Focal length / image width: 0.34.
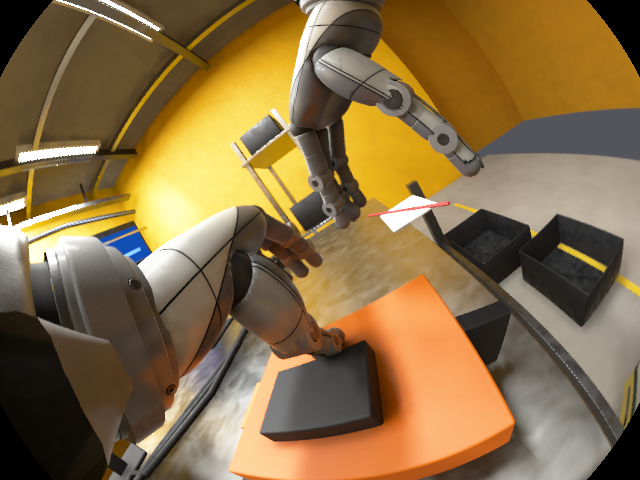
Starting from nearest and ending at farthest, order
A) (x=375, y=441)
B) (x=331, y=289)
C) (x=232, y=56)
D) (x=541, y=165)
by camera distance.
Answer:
(x=375, y=441), (x=331, y=289), (x=541, y=165), (x=232, y=56)

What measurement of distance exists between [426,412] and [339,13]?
0.22 m

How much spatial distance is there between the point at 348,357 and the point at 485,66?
598.0 cm

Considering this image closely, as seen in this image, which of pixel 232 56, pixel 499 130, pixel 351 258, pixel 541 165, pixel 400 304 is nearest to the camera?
pixel 400 304

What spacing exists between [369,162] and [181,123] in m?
3.42

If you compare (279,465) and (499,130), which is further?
(499,130)

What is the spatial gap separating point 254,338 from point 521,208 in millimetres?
2170

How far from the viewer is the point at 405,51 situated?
290.9cm

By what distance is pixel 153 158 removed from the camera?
3230mm

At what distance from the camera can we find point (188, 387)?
0.52 metres

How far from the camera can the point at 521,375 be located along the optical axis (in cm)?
12.0

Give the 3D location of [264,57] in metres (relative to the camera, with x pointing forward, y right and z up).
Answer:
(2.576, -0.910, 2.991)

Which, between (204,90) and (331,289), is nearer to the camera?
(331,289)

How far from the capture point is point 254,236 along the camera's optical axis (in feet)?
0.35

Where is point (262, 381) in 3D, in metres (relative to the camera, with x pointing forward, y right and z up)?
(0.173, -0.056, -0.137)

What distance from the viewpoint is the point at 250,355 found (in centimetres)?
52.7

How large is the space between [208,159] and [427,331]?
153.73 inches

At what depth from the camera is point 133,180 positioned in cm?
340.5

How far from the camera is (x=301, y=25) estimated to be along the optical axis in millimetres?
2335

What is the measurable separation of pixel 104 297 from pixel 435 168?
11.779 ft

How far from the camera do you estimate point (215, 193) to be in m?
3.34

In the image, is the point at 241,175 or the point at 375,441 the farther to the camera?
the point at 241,175

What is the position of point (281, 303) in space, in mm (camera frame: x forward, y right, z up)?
(88, -16, -27)
